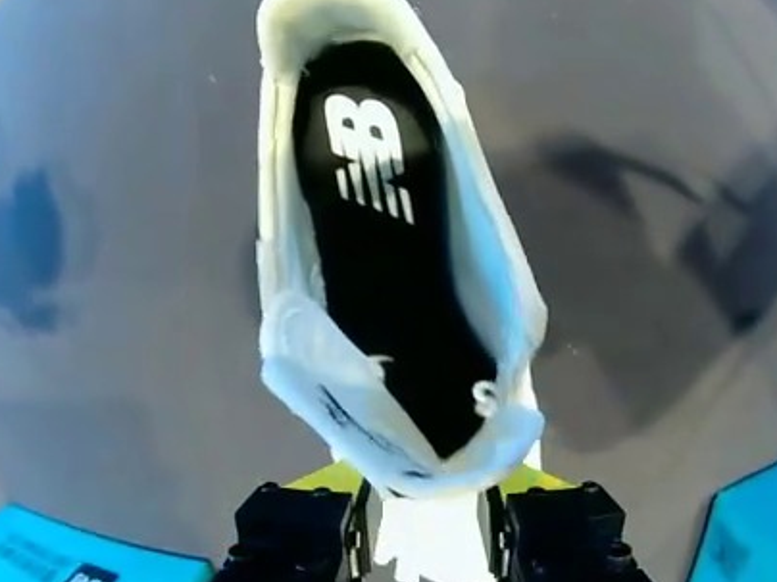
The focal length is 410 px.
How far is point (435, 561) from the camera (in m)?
0.18
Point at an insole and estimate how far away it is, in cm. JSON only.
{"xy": [368, 141], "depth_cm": 16.1}
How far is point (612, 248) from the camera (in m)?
0.21
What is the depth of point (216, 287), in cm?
21.3
